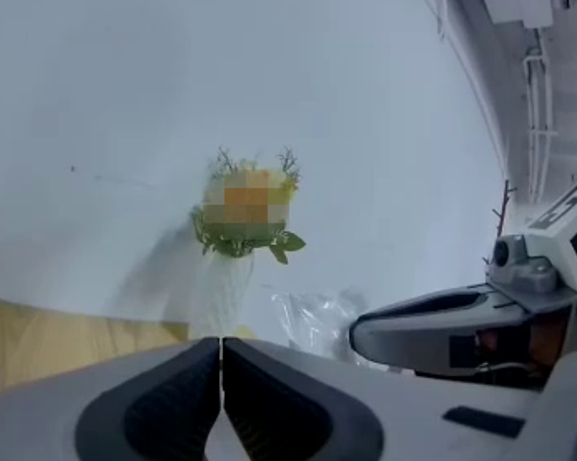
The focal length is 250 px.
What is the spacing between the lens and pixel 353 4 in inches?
22.35

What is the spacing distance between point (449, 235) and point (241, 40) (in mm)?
1397

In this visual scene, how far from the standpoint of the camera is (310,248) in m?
0.60

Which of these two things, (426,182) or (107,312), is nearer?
(107,312)

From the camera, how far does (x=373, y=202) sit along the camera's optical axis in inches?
29.07

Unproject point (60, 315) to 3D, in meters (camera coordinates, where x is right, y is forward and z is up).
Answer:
(-0.333, 0.269, -0.138)

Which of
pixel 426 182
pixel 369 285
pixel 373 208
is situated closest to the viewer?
pixel 373 208

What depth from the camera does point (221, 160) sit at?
1.338 ft

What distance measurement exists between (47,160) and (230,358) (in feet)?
1.18

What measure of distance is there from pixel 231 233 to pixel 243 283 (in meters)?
0.10

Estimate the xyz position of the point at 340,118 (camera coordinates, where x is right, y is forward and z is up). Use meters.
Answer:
(0.131, 0.584, 0.263)

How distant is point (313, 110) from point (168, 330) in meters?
0.53

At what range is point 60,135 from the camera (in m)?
0.24

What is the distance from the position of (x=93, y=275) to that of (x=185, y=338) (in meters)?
0.19

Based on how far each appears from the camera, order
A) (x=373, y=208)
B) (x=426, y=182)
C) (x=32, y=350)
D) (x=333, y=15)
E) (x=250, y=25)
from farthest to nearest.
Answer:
(x=426, y=182)
(x=373, y=208)
(x=333, y=15)
(x=250, y=25)
(x=32, y=350)

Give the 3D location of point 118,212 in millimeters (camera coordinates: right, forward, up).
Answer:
(-249, 315, 26)

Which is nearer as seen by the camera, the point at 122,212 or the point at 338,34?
the point at 122,212

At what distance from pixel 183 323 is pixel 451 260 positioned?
156.1 centimetres

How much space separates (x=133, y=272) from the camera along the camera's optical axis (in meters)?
0.35

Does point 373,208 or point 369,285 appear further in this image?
point 369,285

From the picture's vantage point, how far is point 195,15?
0.32 meters

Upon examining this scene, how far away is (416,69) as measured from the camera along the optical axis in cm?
83.2

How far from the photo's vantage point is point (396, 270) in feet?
3.10
